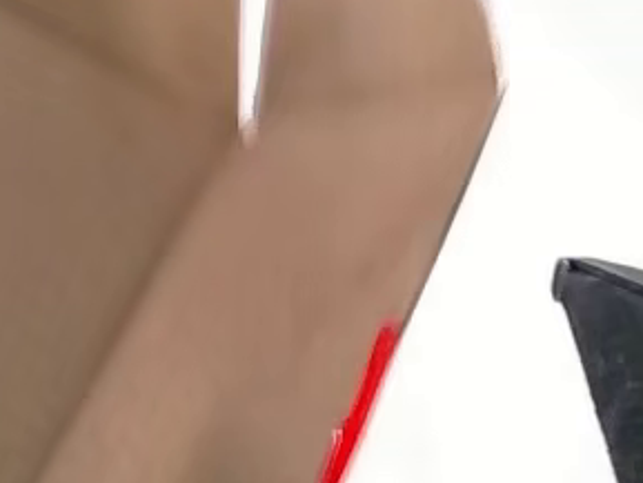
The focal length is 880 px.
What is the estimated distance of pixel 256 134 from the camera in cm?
21.6

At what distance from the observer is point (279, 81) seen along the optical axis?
0.215 meters

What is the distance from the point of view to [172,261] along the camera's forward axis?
201 millimetres

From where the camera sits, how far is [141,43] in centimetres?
20.6

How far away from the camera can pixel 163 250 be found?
0.202 metres

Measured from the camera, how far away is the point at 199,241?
202 millimetres

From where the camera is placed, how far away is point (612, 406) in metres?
0.096
